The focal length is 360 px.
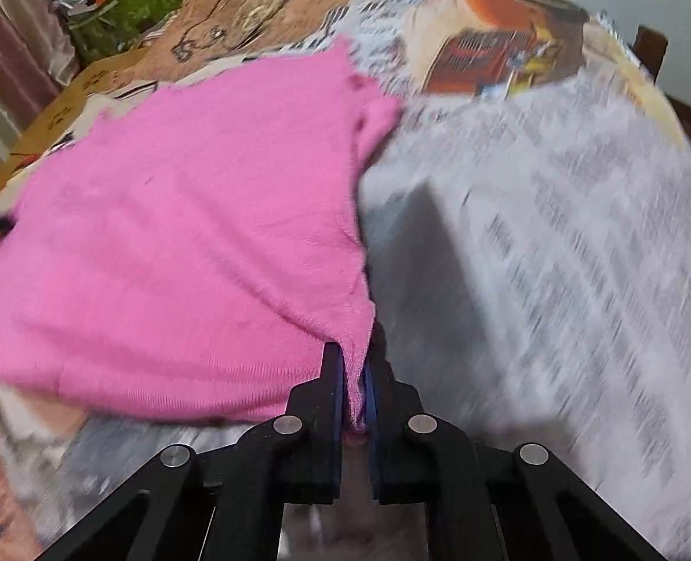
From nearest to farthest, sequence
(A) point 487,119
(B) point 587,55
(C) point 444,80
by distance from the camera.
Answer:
(A) point 487,119 → (C) point 444,80 → (B) point 587,55

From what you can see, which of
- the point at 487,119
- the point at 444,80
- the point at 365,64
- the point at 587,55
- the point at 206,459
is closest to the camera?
the point at 206,459

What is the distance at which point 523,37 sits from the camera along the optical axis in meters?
0.296

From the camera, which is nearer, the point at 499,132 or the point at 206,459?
the point at 206,459

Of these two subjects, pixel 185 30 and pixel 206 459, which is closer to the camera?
pixel 206 459

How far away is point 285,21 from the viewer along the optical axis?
0.376 metres

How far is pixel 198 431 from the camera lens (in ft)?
0.401

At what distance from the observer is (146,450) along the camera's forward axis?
11.9 centimetres

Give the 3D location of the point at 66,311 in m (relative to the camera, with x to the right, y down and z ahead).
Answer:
(-0.146, 0.018, 0.146)

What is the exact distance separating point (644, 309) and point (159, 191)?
24.5 centimetres

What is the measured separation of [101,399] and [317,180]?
142mm

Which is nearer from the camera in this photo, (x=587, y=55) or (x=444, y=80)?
(x=444, y=80)

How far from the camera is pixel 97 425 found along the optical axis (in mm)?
124

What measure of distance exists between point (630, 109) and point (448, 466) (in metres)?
0.228

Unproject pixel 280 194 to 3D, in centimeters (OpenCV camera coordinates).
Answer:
(-3.0, -4.0, 16.1)

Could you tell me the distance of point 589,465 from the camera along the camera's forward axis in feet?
0.302

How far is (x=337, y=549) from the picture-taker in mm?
102

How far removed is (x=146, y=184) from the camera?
19.0 cm

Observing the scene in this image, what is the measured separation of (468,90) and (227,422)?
0.217 m

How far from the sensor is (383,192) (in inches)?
6.13

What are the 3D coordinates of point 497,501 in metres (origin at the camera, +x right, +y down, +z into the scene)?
(0.034, 0.050, 0.065)

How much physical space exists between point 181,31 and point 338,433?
69.1 cm

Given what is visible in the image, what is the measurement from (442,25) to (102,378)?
0.323 m
